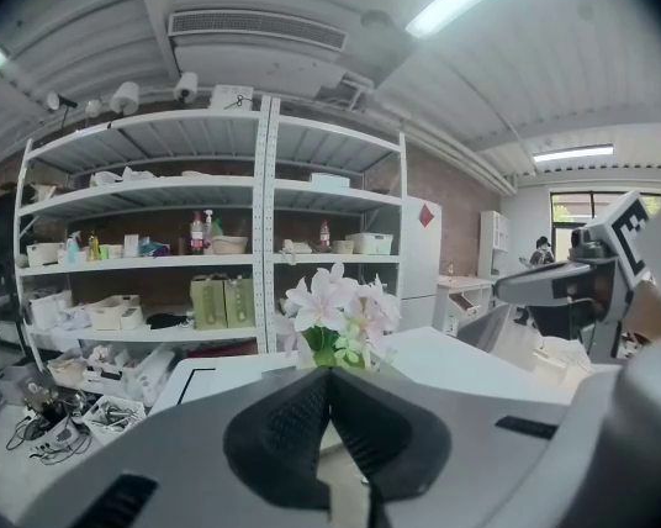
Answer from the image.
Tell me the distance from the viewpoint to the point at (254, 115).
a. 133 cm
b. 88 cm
b
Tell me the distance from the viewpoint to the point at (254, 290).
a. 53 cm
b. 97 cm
b
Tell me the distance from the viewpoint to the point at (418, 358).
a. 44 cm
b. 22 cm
a
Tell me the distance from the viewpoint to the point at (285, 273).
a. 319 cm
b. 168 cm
b
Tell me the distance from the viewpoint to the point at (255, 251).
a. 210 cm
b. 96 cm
b
